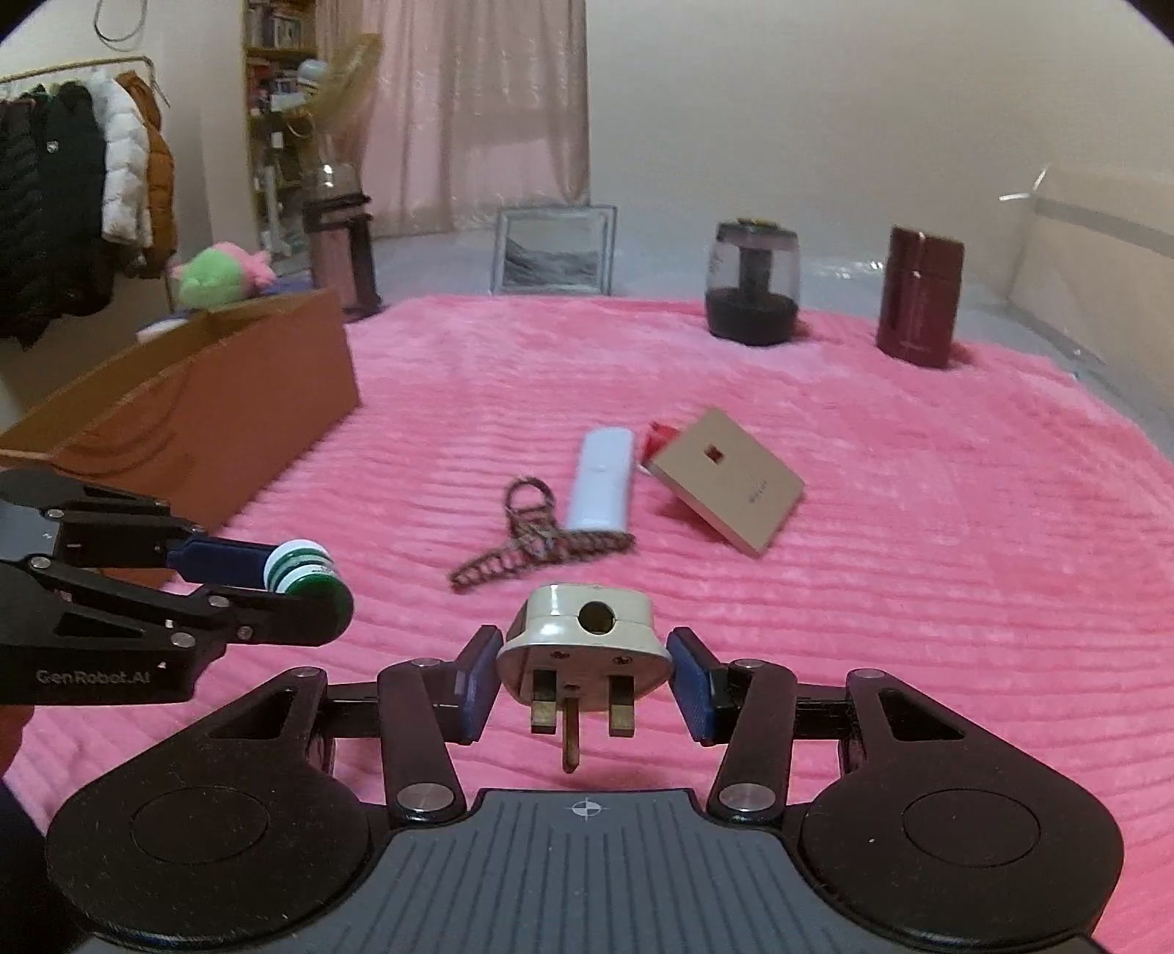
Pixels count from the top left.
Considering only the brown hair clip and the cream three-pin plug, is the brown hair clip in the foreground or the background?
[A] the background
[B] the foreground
A
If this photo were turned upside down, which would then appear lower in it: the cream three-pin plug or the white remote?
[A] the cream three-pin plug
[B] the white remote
B
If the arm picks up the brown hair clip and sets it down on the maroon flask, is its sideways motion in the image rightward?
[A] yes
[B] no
A
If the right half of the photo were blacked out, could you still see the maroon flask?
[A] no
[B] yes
A
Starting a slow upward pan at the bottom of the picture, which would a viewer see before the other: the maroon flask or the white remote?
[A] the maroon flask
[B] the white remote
B
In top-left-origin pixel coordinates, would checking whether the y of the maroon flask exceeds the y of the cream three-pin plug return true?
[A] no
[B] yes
A
